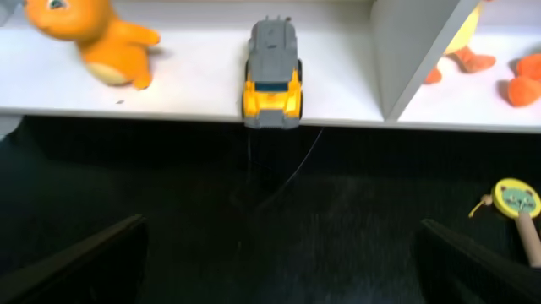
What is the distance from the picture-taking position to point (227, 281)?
314 mm

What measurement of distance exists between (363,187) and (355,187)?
1.1 centimetres

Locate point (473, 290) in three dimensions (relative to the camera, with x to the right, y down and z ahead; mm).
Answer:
(52, 34, 68)

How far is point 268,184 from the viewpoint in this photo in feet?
1.203

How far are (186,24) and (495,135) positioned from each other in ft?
1.518

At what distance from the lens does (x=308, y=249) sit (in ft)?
1.074

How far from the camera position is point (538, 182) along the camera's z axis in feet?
1.155

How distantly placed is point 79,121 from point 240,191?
28.5 cm

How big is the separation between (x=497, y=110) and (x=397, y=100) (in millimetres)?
130

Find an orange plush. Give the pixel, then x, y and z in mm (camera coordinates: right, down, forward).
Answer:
[93, 38], at (-162, -109, 258)

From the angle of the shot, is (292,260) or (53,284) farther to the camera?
(292,260)

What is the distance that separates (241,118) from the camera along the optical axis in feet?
1.012

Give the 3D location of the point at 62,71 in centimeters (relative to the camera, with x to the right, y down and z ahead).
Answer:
(-25.8, -10.4, 34.7)

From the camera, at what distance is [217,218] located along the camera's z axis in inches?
13.73

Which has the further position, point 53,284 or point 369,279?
point 369,279

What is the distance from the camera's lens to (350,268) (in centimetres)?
31.5

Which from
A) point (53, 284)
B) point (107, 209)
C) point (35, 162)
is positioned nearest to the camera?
point (53, 284)

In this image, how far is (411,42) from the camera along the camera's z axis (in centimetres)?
24.2
